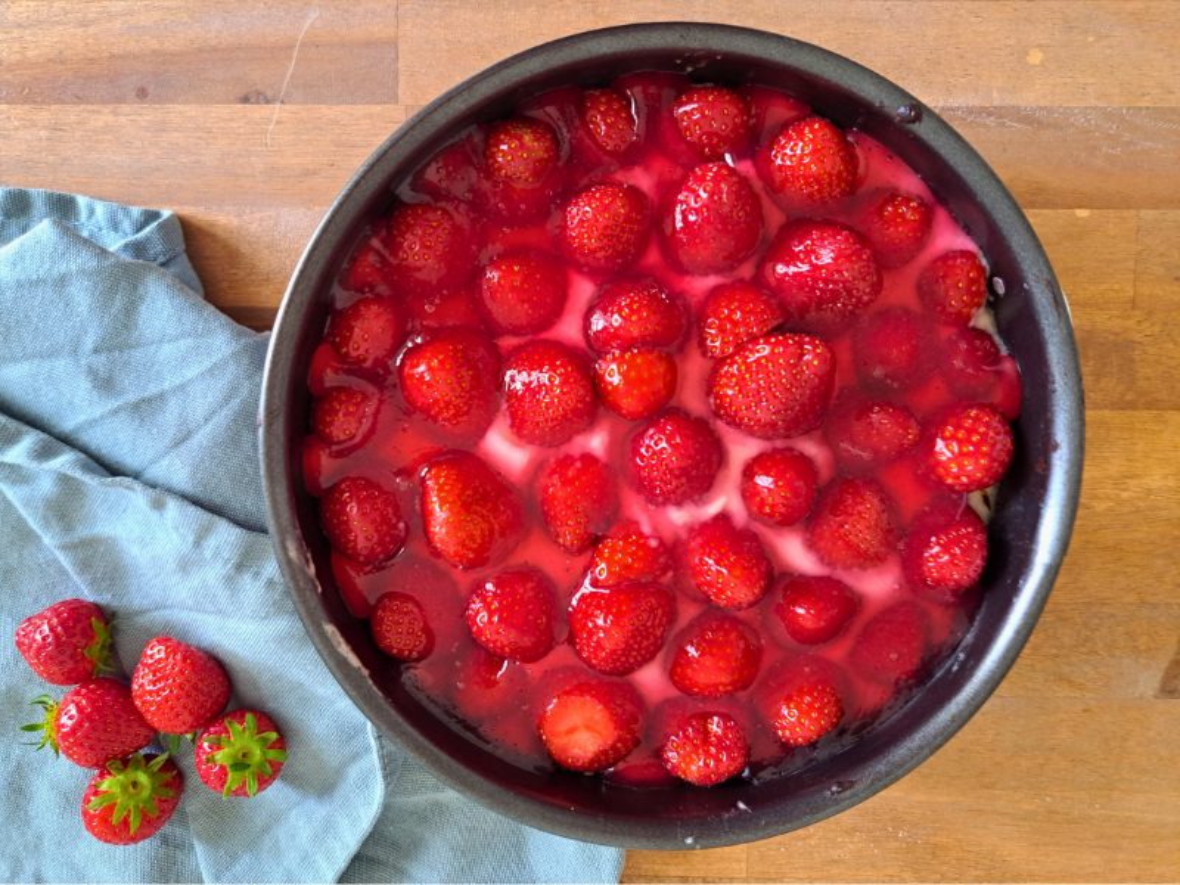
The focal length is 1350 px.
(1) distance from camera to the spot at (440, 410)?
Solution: 41.4cm
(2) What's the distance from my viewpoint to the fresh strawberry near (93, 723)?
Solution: 46.3cm
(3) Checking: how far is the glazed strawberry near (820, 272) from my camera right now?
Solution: 41.0cm
